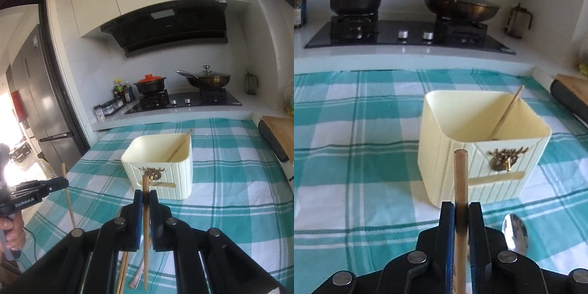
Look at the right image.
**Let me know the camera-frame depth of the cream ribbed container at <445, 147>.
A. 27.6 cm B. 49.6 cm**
A.

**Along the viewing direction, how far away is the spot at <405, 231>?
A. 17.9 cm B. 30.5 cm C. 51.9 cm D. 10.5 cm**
B.

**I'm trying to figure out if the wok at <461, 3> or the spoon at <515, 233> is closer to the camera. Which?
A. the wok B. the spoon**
B.

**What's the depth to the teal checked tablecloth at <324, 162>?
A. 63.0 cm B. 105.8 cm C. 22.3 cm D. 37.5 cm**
D.

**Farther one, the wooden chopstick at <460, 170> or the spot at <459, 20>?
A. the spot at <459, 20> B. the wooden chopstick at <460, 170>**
A.

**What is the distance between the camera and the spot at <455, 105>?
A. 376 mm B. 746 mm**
A.

